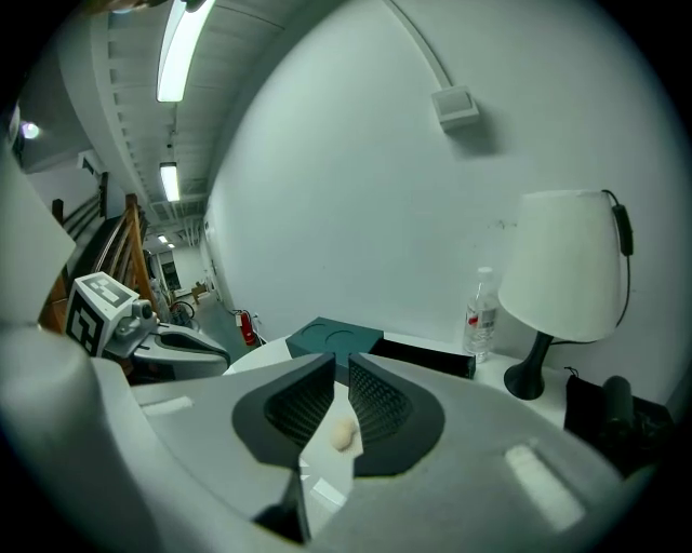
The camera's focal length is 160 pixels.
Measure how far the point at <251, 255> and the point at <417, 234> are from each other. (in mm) 1236
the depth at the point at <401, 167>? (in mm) 354
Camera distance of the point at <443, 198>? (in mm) 317
